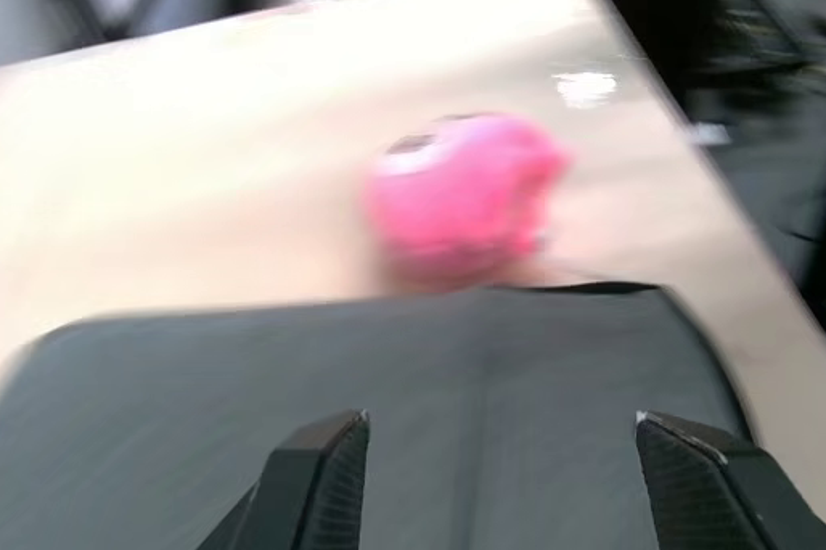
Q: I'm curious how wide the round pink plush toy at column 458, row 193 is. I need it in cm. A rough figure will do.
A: 9 cm, roughly.
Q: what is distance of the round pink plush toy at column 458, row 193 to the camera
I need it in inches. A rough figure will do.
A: Roughly 10 in.
